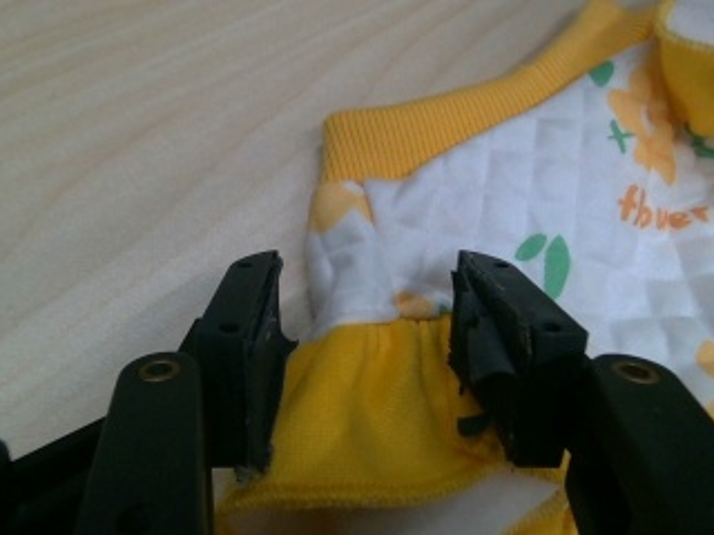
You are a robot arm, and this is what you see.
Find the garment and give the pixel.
(570, 210)

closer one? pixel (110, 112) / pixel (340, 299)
pixel (340, 299)

